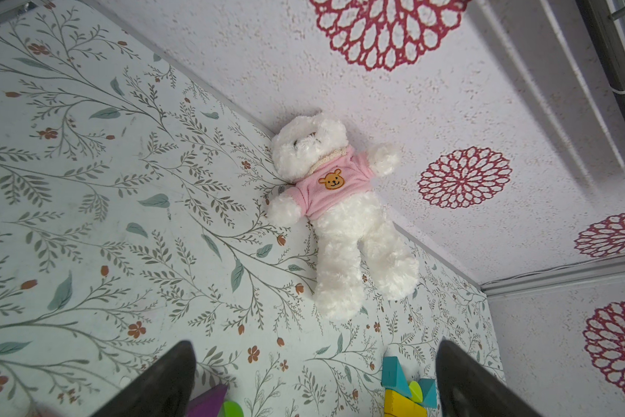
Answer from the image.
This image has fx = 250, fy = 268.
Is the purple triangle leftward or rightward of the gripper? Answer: Left.
